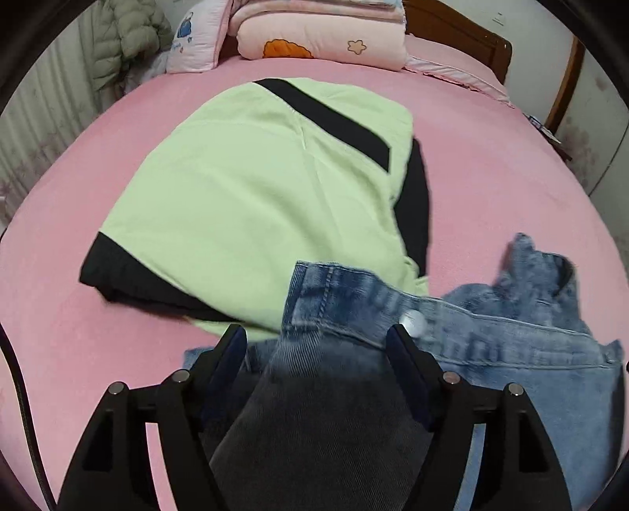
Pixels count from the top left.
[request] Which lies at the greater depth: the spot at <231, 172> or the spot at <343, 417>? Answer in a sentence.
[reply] I think the spot at <231, 172>.
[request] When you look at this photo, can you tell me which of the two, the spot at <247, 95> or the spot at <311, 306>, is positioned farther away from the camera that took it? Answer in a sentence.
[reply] The spot at <247, 95> is the farther one.
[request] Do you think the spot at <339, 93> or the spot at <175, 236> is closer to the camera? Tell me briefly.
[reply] the spot at <175, 236>
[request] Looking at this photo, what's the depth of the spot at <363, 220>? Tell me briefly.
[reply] About 15.3 centimetres.
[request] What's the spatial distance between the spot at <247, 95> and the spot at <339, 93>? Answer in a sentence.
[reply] They're about 11.3 centimetres apart.
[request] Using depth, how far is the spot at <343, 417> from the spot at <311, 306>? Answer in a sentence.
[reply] My estimate is 6.0 centimetres.
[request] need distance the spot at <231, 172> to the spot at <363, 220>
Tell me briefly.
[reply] 11.0 centimetres or so.
